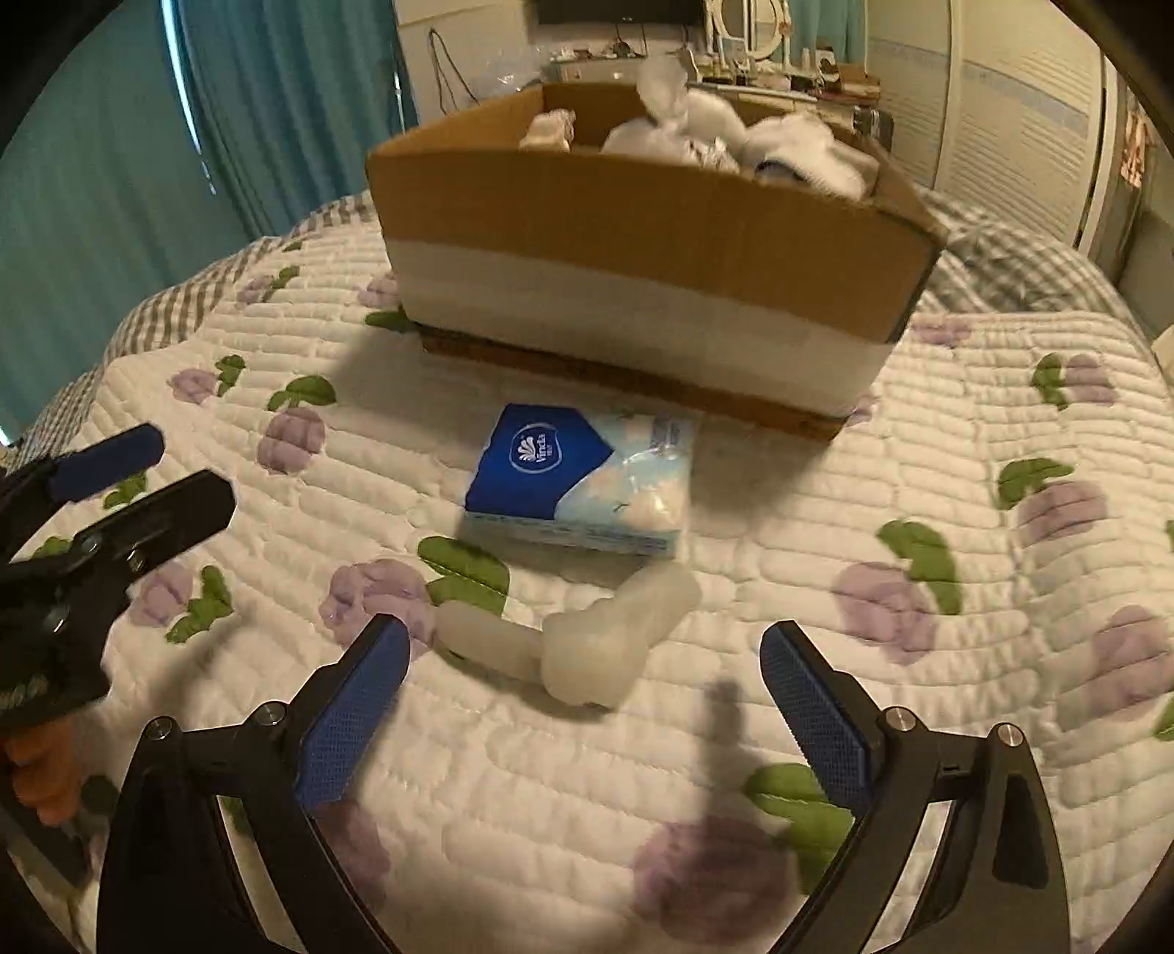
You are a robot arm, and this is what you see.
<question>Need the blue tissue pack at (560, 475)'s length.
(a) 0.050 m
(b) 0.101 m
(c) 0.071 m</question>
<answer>(c)</answer>
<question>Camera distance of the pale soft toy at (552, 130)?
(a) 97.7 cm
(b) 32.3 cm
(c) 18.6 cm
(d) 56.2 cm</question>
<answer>(c)</answer>
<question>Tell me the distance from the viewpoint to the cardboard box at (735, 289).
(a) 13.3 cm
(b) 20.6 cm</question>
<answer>(a)</answer>
